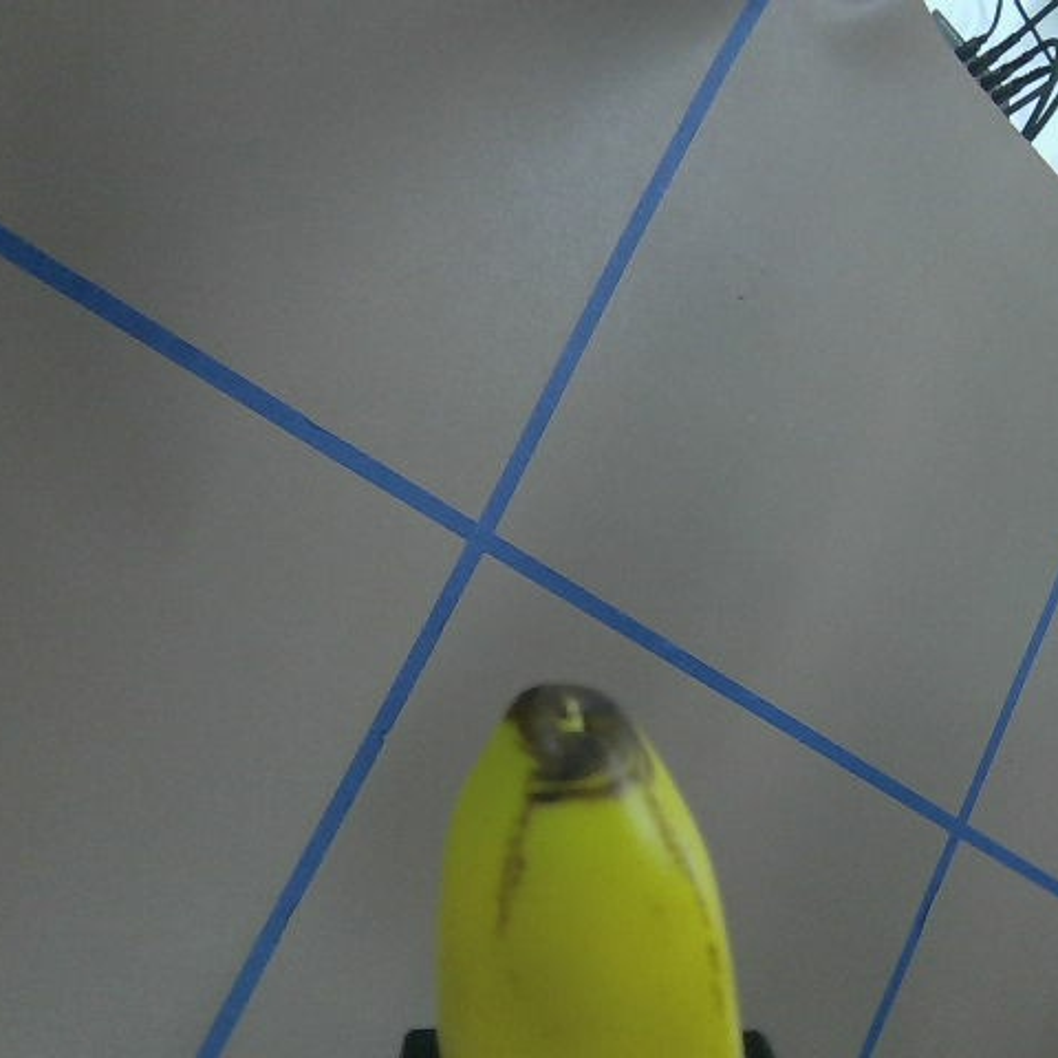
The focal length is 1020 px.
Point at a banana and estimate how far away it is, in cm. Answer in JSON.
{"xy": [585, 946], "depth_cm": 14.9}
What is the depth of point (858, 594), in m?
0.605
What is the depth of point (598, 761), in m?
0.165
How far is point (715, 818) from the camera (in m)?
0.567
